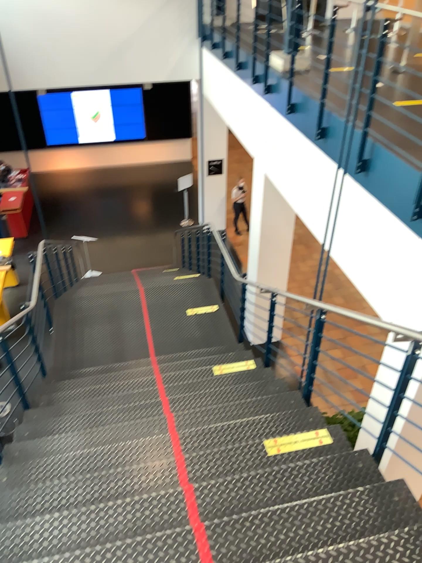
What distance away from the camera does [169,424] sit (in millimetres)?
2492

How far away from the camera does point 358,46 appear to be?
2.40 m

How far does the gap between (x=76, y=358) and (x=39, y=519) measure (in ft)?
8.91

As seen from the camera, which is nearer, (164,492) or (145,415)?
(164,492)

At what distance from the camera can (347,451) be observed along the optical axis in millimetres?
2633

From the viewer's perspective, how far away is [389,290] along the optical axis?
3.94 meters

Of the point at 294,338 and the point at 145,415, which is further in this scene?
the point at 294,338

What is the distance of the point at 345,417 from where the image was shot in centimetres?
287

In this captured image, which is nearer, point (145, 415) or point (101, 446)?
point (101, 446)

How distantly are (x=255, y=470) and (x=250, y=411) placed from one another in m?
0.85

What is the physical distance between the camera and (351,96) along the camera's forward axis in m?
2.48

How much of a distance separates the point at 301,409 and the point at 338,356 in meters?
0.56

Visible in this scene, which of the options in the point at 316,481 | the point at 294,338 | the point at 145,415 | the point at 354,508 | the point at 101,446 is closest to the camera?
the point at 354,508

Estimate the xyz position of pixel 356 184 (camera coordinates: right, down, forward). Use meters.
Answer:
(1.31, -0.81, 4.17)

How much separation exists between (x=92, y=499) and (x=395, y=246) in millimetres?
2904

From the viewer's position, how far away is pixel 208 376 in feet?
13.9

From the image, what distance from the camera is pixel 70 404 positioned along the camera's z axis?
386cm

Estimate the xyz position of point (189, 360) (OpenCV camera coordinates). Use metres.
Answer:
(-0.22, 0.89, 4.88)

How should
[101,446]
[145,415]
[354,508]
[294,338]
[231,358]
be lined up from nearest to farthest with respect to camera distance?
[354,508] < [101,446] < [145,415] < [294,338] < [231,358]

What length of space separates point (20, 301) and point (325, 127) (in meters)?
3.31

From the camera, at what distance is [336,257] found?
4.80m

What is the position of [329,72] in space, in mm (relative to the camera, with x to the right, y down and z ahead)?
(1131, -1917, 4402)

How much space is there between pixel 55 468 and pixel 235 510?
125cm
